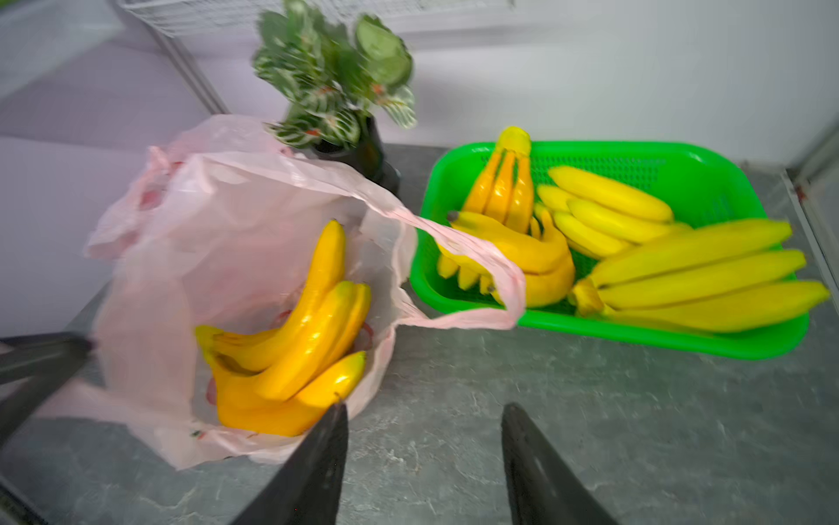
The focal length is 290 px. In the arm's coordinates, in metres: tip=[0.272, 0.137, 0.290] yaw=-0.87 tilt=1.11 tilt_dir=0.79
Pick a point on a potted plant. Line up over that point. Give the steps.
Potted plant: pixel (333, 77)
Where the gripper would land: (468, 469)
Gap right in the picture: about -0.099 m
Gap up in the picture: about 0.298 m
Picture right, in the arm's axes = (cos(yaw), sin(yaw)) = (cos(-0.87), sin(-0.87)) = (0.645, -0.764)
Picture up, in the arm's axes = (-sin(yaw), cos(yaw)) = (0.764, 0.645)
Move = gap right * picture right + gap up * picture up = -0.099 * (0.645, -0.764) + 0.298 * (0.764, 0.645) = (0.164, 0.268) m
Target = tip + move = (0.272, 0.137) + (0.164, 0.268) = (0.436, 0.405) m
Distance to move = sqrt(0.164^2 + 0.268^2) = 0.314 m
Lined up before the move (within 0.02 m)? 0.314 >= 0.02, so no
